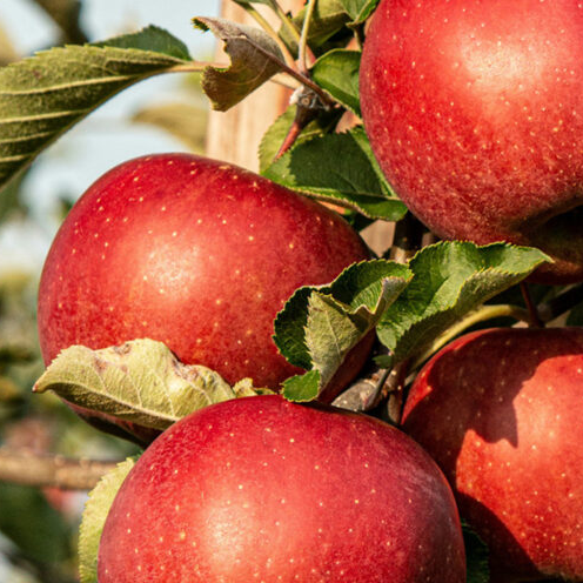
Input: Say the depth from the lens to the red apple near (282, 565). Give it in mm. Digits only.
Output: 355
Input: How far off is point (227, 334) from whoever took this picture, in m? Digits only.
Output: 0.400
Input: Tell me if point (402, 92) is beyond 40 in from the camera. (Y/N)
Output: N
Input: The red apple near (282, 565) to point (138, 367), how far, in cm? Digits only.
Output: 6.1
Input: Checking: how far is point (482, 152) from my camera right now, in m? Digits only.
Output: 0.385
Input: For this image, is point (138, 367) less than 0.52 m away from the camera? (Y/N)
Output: Y
